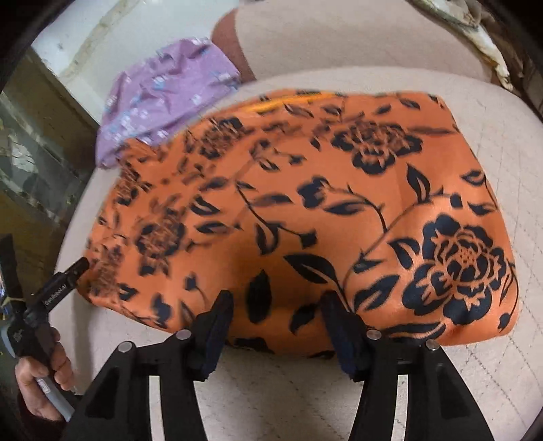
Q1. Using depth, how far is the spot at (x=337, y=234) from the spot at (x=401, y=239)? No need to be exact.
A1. 0.04 m.

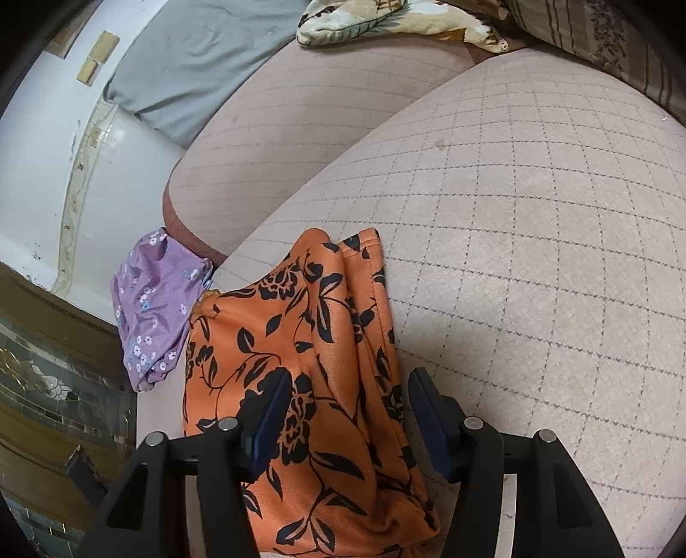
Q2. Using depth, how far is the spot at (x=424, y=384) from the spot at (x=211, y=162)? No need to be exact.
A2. 0.49 m.

